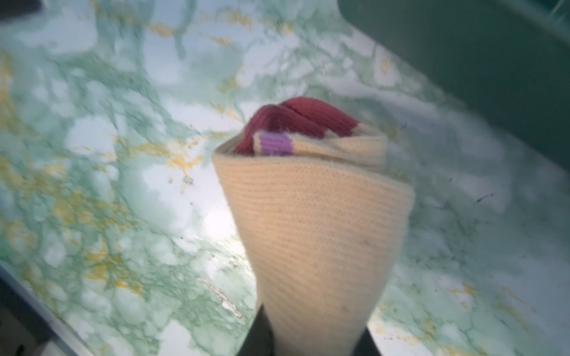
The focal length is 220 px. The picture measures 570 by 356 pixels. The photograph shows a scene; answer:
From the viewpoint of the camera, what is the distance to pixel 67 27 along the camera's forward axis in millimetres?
216

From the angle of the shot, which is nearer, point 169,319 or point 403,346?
point 403,346

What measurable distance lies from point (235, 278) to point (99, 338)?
0.131 metres

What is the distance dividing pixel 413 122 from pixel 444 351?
15.8 centimetres

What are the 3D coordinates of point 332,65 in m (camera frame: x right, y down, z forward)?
(0.038, -0.085, 0.169)

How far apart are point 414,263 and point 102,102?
0.292m

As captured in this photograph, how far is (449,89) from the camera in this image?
0.488 ft

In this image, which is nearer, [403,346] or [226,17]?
[403,346]

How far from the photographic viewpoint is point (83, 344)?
20.8 cm

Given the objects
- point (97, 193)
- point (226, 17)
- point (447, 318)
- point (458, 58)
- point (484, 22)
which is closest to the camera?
point (484, 22)

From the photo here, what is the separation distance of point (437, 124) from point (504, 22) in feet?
0.256

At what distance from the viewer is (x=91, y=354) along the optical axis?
207 mm

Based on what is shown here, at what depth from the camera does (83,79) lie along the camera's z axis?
21.2 centimetres

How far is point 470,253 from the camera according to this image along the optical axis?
0.491ft

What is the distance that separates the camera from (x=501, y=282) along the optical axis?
0.478 feet

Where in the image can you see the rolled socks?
(315, 222)

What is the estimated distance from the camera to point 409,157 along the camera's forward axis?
0.518 feet

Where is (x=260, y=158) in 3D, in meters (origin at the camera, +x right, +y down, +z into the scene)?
(-0.007, -0.005, 0.065)
